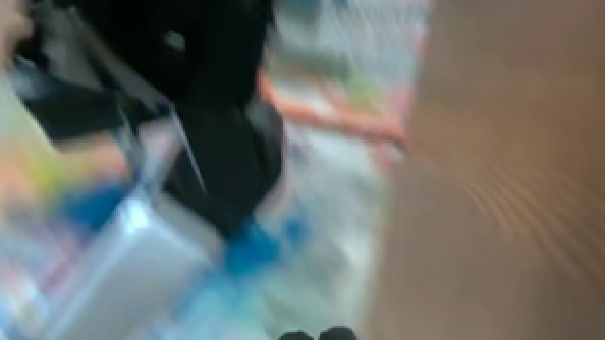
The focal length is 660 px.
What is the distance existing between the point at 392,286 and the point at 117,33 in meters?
0.742

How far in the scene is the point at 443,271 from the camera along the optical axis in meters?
0.704

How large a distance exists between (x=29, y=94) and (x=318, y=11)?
94.9 cm

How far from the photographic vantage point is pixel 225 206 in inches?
14.70

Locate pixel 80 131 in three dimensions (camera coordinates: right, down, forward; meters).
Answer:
(-0.123, -0.022, 0.368)

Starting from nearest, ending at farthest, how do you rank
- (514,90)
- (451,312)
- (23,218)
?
(514,90) → (451,312) → (23,218)

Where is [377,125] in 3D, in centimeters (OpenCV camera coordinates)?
(14.7, -8.8, 128.1)

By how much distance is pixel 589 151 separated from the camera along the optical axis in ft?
1.438

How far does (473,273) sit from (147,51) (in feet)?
1.444

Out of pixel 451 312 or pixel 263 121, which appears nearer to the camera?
pixel 263 121

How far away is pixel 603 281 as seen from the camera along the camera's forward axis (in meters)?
0.395

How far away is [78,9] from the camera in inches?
8.56

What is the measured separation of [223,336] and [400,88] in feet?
2.057

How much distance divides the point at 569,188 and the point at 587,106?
2.27 inches

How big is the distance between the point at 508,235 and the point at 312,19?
794mm

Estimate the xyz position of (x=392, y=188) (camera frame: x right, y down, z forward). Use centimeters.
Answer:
(14.1, 2.8, 103.6)

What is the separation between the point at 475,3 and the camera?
0.770 m

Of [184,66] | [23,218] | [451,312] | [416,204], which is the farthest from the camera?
[23,218]

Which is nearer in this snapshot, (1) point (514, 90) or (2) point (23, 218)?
(1) point (514, 90)

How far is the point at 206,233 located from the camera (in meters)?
0.382

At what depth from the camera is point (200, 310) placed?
1384 millimetres

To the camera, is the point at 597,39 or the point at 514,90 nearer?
the point at 597,39

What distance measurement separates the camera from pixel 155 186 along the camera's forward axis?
1.221ft
